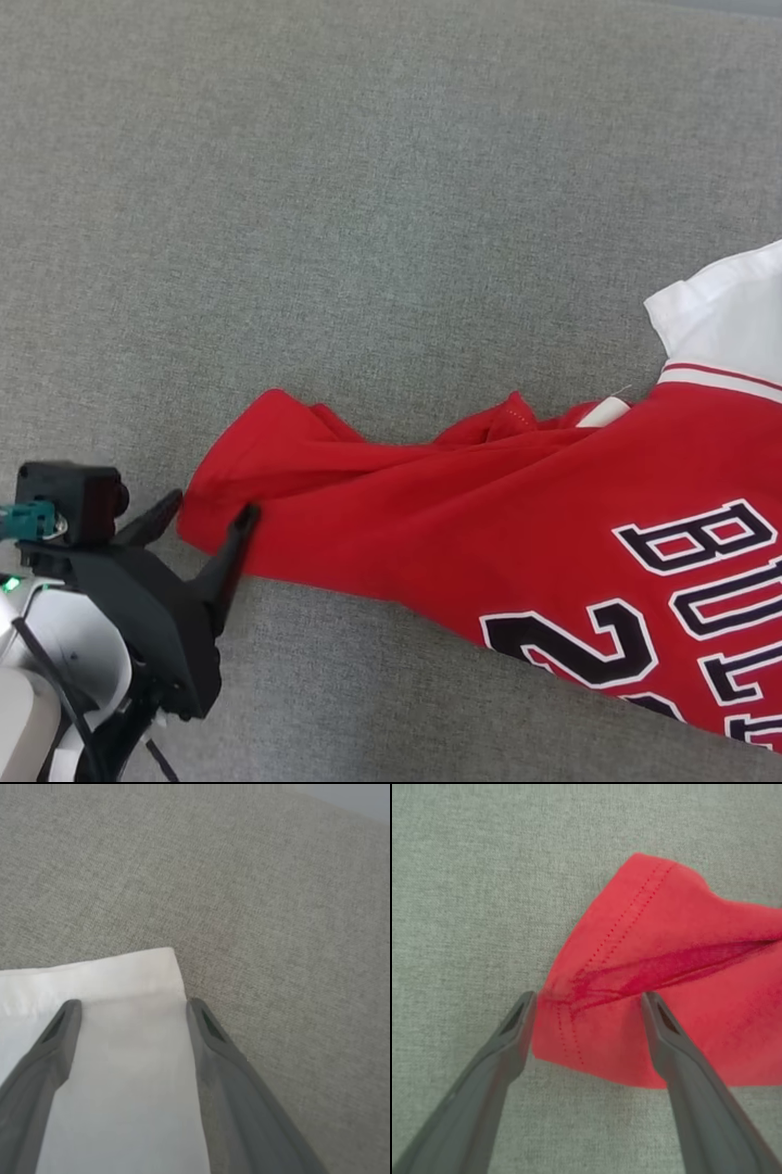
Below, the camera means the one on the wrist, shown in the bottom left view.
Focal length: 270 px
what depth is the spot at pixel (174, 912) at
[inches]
5 inches
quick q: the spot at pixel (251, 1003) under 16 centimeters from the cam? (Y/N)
Y
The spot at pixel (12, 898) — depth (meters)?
0.10 meters
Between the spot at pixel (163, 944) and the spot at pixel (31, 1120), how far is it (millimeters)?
76 millimeters
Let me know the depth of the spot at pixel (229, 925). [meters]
0.12 meters
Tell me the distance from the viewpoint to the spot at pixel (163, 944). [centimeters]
11 centimeters
